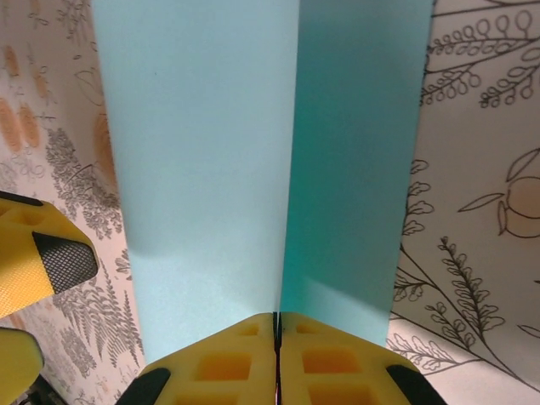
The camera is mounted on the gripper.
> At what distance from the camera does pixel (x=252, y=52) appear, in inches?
around 3.6 in
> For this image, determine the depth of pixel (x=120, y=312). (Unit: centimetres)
around 21.6 cm
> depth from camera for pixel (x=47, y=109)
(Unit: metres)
around 0.196 m
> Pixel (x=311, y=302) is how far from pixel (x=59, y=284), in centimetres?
around 10.3 cm
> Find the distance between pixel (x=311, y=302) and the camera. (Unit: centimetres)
around 10.6 cm
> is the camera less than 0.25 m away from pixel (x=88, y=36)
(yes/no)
yes
